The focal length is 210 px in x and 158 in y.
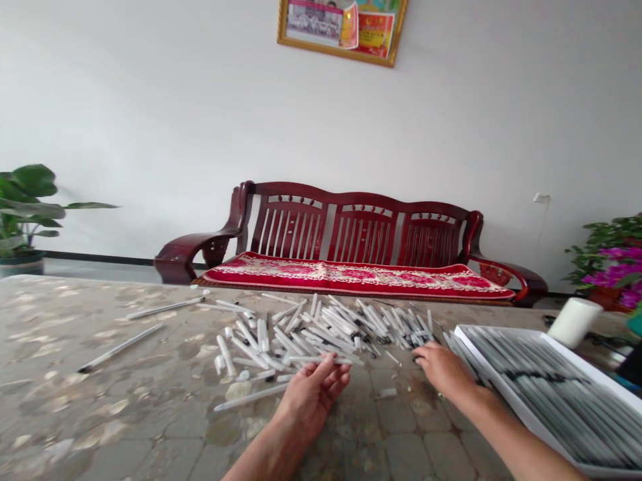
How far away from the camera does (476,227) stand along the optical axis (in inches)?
54.34

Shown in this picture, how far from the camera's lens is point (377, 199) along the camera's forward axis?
4.689ft

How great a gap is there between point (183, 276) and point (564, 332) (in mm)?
1308

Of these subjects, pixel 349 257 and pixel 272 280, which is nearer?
pixel 272 280

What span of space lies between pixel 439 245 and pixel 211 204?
1671mm

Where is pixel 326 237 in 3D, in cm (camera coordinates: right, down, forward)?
(5.1, -2.9, 145.6)

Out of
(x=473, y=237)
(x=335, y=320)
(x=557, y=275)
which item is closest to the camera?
(x=335, y=320)

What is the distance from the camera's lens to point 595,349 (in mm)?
480

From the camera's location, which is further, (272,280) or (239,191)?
(239,191)

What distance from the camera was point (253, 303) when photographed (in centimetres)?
62.5

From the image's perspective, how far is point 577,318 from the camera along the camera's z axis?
17.78 inches

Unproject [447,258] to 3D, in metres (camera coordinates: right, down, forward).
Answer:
(0.950, 0.181, 1.449)

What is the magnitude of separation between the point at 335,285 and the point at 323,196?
824mm

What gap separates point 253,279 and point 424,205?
4.126 ft

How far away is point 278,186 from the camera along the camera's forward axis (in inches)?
57.58

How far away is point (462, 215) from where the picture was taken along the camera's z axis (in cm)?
143.8

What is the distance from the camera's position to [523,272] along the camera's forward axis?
0.97 metres

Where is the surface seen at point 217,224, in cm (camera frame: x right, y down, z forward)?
(-66.9, -14.2, 153.2)

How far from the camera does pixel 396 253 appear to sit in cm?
145.6

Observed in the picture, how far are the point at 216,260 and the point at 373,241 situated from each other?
947 millimetres

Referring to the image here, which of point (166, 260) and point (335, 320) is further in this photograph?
point (166, 260)

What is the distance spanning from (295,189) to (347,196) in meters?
0.36

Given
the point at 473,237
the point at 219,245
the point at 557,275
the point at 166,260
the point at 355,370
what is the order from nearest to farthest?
the point at 355,370, the point at 166,260, the point at 219,245, the point at 473,237, the point at 557,275
